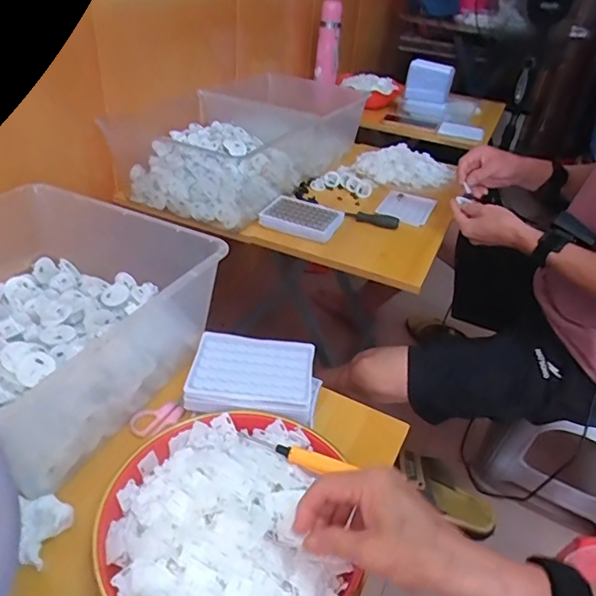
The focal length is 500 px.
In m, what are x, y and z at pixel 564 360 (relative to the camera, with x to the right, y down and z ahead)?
(0.424, 0.099, 0.798)

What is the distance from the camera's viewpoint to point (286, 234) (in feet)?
2.770

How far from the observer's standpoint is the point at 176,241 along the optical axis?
0.579m

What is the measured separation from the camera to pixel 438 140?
131.7cm

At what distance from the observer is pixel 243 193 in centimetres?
89.5

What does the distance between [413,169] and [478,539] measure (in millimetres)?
747

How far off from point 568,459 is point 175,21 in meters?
1.174

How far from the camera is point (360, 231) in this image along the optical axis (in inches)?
34.26

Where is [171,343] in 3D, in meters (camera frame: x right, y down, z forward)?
(-0.145, 0.052, 0.574)

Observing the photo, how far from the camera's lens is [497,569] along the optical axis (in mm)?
305

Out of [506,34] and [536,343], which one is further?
[506,34]

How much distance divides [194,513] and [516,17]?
1357mm

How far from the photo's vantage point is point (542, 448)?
36.89 inches

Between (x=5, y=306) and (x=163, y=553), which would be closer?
(x=163, y=553)

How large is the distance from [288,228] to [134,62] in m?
0.547

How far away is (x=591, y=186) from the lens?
0.876 meters

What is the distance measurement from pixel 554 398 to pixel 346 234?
1.387ft

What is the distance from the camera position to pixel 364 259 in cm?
81.3

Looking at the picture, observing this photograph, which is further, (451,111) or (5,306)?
(451,111)

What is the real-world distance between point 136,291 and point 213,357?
0.132m

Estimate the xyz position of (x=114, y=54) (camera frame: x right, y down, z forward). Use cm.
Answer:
(-38.1, -50.5, 103.9)

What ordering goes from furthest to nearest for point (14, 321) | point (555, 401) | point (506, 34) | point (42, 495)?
point (506, 34) → point (555, 401) → point (14, 321) → point (42, 495)

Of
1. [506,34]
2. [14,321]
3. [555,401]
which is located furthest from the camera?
[506,34]
